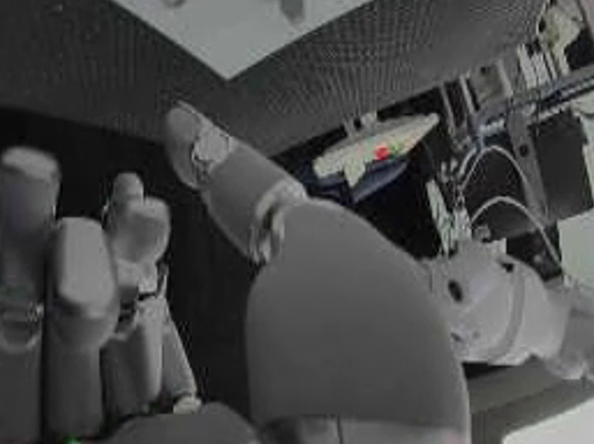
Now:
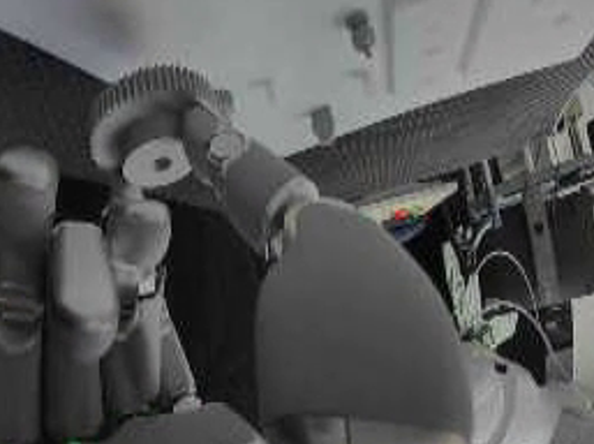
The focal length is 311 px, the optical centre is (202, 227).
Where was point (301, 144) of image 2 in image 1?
[273, 44]
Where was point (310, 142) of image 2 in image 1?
[282, 35]
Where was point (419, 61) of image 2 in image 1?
out of view
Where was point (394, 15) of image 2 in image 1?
out of view
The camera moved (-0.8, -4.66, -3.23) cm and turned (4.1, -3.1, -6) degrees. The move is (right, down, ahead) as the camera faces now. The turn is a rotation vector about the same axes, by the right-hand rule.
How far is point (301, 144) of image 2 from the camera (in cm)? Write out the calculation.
In image 1: (273, 44)
Lens distortion: too large to triangulate
Estimated depth: about 32.5 cm
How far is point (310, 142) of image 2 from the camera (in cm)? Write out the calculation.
In image 1: (282, 35)
Lens distortion: too large to triangulate
Estimated depth: about 32.1 cm
